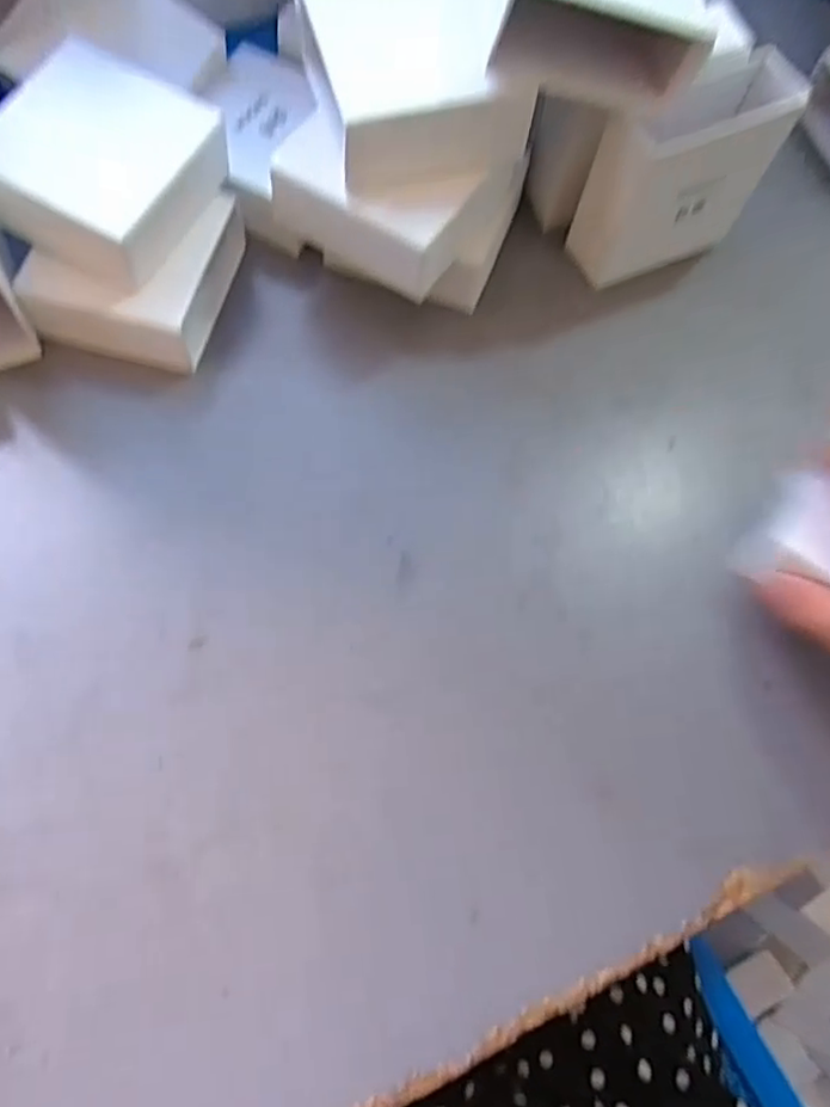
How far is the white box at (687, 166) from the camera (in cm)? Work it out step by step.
Opposite edges: (569, 226), (802, 113)
Physical span: about 13.9 cm
Span in pixels = sqrt((802 - 569)^2 + (226 - 113)^2) = 259 px
Focal length: about 730 px
Distance = focal length * physical span / span in pixels = 730 * 13.9 / 259 = 39.2 cm
